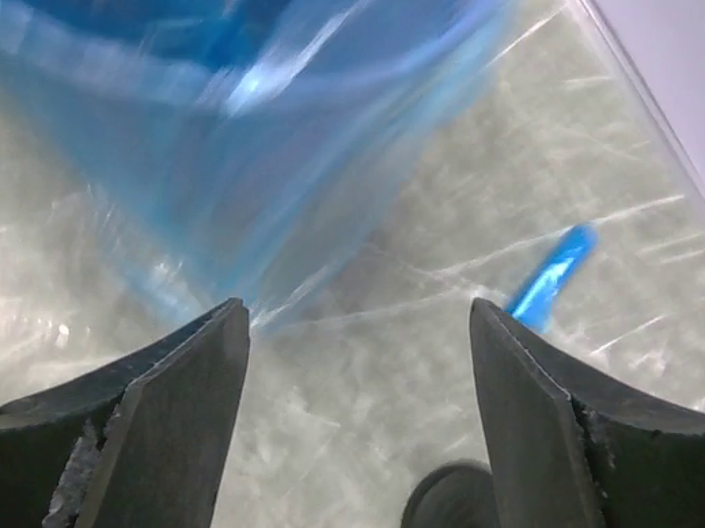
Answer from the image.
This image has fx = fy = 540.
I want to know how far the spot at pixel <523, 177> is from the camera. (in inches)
20.0
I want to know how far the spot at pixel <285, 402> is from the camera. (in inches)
16.6
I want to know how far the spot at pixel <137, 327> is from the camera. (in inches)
15.9
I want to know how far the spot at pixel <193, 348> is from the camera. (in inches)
4.2
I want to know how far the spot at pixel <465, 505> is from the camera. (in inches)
16.9
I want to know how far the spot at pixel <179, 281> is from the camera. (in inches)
16.4
